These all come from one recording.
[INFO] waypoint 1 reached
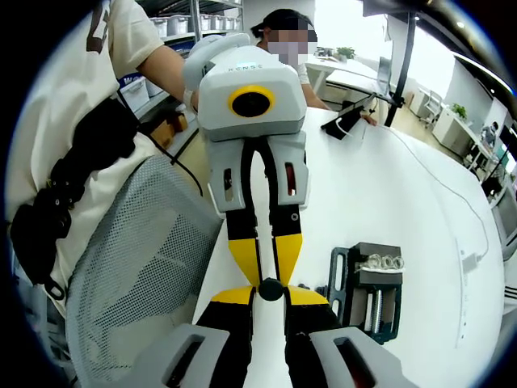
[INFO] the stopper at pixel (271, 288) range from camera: 11.7 cm
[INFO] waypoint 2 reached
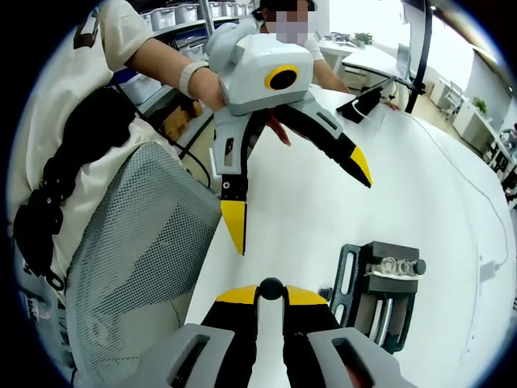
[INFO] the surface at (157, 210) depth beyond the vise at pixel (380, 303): 5.0 cm
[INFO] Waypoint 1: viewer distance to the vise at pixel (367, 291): 18.7 cm
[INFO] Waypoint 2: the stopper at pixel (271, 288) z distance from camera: 11.7 cm
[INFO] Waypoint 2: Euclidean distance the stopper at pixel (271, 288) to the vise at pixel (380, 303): 15.2 cm
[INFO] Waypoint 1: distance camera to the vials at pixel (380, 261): 18.8 cm
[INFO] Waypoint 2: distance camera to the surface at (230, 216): 13.9 cm
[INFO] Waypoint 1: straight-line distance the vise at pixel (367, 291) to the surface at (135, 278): 32.2 cm
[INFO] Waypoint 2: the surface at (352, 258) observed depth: 20.7 cm
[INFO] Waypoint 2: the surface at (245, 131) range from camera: 14.3 cm
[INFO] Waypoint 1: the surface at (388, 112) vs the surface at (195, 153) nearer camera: the surface at (388, 112)
